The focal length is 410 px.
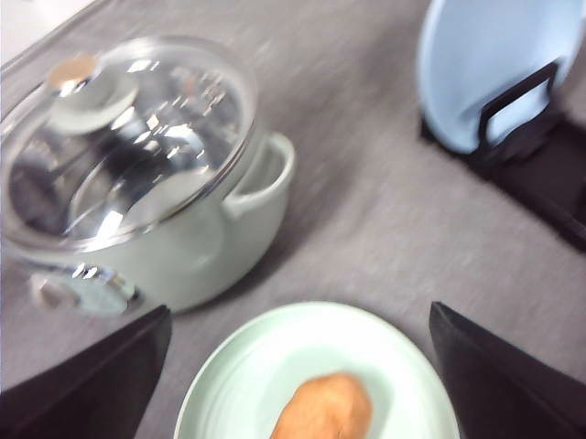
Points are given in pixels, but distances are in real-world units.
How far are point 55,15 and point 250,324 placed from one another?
0.767 meters

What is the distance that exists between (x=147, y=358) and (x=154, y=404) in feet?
0.912

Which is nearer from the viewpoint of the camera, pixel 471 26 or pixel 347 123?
pixel 471 26

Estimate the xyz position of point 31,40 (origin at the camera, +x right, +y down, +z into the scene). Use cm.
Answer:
(-49.0, -32.3, 75.2)

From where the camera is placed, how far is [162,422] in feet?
1.102

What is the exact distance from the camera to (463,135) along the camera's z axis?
0.405 metres

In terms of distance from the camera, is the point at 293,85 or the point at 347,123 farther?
the point at 293,85

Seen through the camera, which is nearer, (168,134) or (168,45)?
(168,45)

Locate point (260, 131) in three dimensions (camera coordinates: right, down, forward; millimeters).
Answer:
(-33, -70, 331)

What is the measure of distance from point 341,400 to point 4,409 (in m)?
0.234

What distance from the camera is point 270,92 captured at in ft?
1.826

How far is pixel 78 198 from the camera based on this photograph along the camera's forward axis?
1.399 feet

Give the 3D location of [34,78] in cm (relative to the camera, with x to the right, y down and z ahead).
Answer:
(-43.5, -22.9, 67.7)

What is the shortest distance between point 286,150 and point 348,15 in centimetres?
41.5

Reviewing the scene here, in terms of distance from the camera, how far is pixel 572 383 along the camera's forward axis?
0.263 ft

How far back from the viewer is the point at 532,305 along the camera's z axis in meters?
0.341

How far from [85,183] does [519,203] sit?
1.426 feet

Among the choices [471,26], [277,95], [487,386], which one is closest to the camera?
[487,386]

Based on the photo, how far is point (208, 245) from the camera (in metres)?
0.316

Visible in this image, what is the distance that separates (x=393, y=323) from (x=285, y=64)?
400mm

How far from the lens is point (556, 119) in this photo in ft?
1.387

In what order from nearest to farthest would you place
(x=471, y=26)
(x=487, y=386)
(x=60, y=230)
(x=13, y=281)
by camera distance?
(x=487, y=386) → (x=471, y=26) → (x=60, y=230) → (x=13, y=281)

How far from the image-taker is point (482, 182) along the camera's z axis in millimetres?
418
